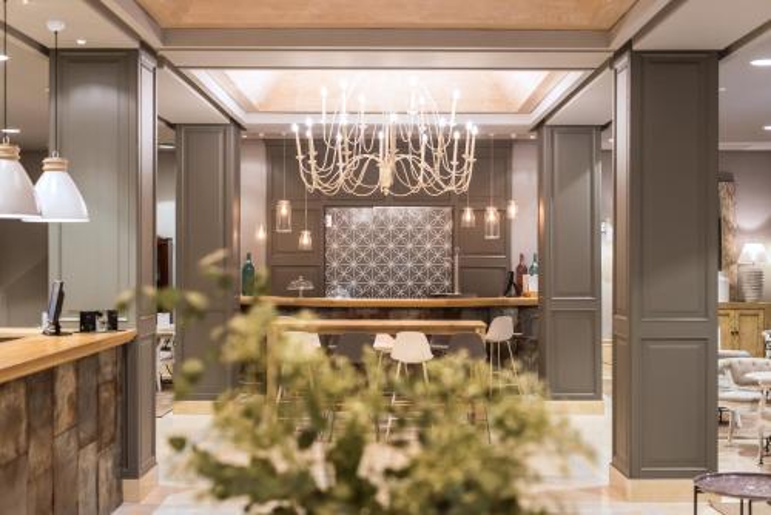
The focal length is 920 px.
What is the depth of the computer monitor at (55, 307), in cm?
553.1
